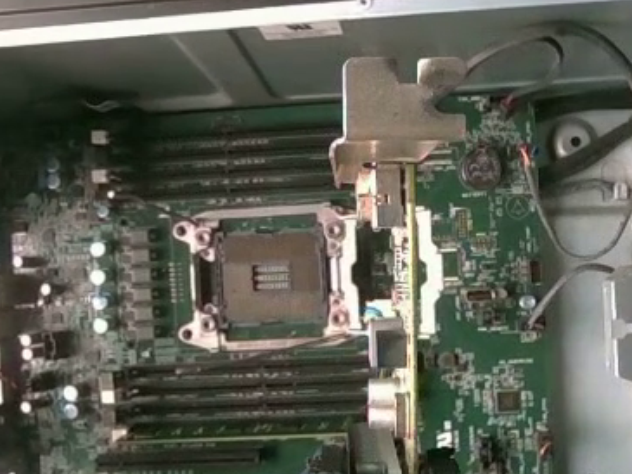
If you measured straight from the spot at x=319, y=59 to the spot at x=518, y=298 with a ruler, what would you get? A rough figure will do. approximately 161mm
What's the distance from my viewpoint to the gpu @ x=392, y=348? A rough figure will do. approximately 148mm
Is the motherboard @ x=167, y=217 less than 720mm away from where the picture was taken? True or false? true
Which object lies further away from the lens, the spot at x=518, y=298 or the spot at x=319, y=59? the spot at x=518, y=298
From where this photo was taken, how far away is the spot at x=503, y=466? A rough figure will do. approximately 352mm
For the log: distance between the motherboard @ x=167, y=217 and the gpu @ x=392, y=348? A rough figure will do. approximately 248mm
